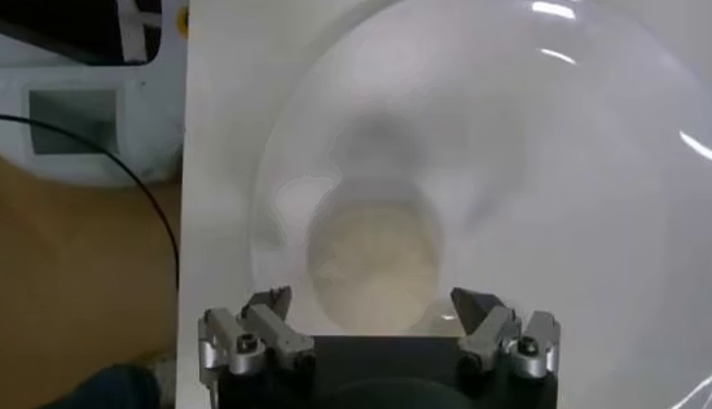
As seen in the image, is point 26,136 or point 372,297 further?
point 26,136

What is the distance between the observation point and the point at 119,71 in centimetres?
80.7

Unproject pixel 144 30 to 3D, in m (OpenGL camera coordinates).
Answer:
(-0.404, 0.332, -0.807)

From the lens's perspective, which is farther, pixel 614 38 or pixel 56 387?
pixel 56 387

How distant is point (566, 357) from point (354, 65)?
236mm

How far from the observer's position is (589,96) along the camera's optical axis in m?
0.29

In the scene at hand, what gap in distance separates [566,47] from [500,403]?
24.5cm

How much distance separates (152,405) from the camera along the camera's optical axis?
0.92 meters

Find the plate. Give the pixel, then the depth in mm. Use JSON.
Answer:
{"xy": [556, 188], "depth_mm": 287}

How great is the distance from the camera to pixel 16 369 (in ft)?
3.42

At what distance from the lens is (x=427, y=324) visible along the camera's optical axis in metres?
0.28

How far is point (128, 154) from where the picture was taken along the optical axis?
0.83 metres

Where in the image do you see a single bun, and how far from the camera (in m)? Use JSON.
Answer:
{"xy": [376, 260], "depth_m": 0.275}

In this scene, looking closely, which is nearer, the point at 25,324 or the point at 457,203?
the point at 457,203

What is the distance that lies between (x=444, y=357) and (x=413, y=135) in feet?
0.55

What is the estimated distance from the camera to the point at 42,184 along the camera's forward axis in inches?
41.96

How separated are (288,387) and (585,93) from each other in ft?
0.88

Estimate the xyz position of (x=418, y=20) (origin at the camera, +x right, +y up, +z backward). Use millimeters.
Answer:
(41, 121, -279)

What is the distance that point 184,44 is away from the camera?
81.9 centimetres
